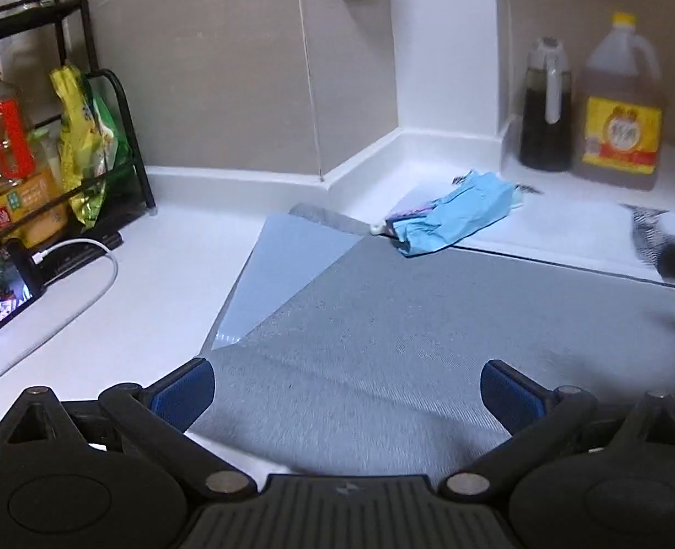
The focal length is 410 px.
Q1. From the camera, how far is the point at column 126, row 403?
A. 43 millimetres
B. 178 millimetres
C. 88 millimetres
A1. C

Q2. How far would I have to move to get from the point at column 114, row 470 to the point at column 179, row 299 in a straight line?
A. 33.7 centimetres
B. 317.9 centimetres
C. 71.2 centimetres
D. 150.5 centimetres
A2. A

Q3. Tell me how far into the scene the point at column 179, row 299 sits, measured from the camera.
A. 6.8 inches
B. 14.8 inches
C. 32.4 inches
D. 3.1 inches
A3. B

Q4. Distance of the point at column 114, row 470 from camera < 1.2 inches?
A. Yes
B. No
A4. B

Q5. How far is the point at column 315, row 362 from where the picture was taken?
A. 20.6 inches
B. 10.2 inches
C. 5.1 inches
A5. B

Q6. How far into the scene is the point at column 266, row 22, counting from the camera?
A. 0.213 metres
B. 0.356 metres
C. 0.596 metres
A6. B

